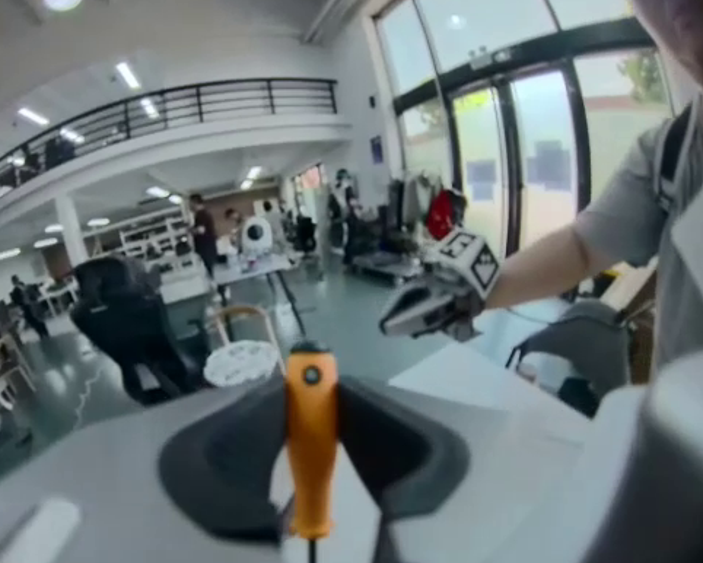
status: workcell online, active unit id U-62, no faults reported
Please report the distance between the lens and the surface at column 166, row 134. Answer in meters. Round it. Reply in plain English.
Answer: The depth is 2.1 m.
What distance separates the surface at column 311, row 226 from the camera? Answer in meters. Round it. Reply in plain English.
Answer: The depth is 4.8 m.
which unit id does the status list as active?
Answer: the active unit id is U-62.
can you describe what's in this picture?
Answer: a gripper holds an orange-handled screwdriver over a pale table in a big open workspace, with a person in a grey top on the right and chairs, desks and glass doors behind.
What's the depth to the surface at column 464, row 350? Answer in meters. Round it. Reply in plain English.
Answer: I'd estimate 0.6 m.
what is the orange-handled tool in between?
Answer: the two dark gripper fingers
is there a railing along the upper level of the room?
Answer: yes, a dark railing runs along the upper level.
